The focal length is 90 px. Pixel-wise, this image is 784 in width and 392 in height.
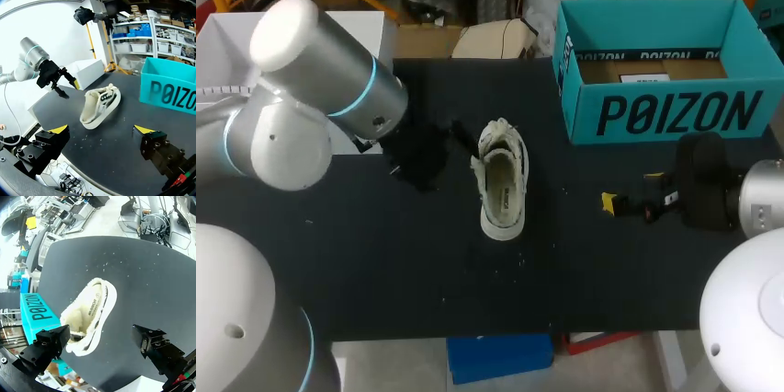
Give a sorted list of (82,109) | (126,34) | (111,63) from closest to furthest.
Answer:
(82,109), (126,34), (111,63)

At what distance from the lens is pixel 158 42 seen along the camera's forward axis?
129.8 cm

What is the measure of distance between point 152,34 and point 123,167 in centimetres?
226.8

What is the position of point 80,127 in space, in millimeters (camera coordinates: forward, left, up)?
(362, 76, -131)

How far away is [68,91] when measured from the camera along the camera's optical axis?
0.666 metres

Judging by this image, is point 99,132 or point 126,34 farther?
point 126,34

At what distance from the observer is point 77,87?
1.177ft

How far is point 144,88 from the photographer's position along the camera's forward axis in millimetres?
332

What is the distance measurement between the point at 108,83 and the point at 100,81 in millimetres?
81

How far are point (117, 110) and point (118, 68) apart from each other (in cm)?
228.8

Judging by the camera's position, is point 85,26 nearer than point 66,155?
No

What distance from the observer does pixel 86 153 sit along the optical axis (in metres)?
0.261

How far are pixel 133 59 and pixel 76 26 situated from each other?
179.7cm

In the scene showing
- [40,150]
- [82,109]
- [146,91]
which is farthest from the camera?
[82,109]

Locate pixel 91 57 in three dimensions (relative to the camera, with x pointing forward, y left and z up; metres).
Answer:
(2.203, 0.184, 1.110)

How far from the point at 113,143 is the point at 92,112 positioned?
0.497 feet

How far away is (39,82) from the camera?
25.9cm

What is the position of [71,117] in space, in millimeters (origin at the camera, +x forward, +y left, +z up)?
(427, 137, -100)

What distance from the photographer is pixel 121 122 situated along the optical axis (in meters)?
0.332

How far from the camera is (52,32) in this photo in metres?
1.217

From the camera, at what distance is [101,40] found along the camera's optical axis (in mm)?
1989

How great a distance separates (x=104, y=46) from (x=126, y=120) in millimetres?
2366
